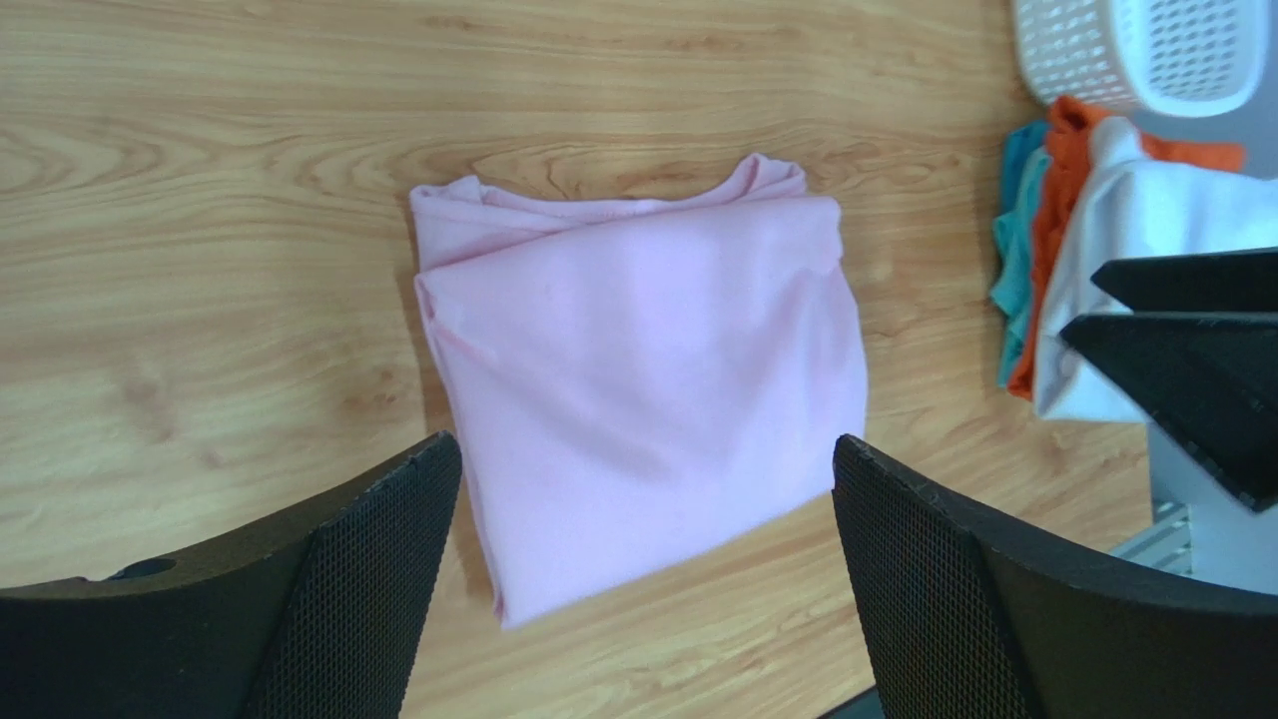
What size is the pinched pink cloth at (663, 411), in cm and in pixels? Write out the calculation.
Actual size ≈ 19.3 cm
Edge pixels: (617, 200), (695, 554)
Size in pixels = √((695 − 617)² + (554 − 200)²) = 362 px
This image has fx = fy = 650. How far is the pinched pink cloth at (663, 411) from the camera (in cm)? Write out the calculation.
Distance from the camera = focal length × actual size / size in pixels = 650 × 19.3 / 362 = 34.7 cm
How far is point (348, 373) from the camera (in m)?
0.295
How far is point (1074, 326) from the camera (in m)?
0.235
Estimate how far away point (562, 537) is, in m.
0.306
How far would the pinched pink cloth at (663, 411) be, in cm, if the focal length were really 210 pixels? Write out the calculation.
Distance from the camera = focal length × actual size / size in pixels = 210 × 19.3 / 362 = 11.2 cm
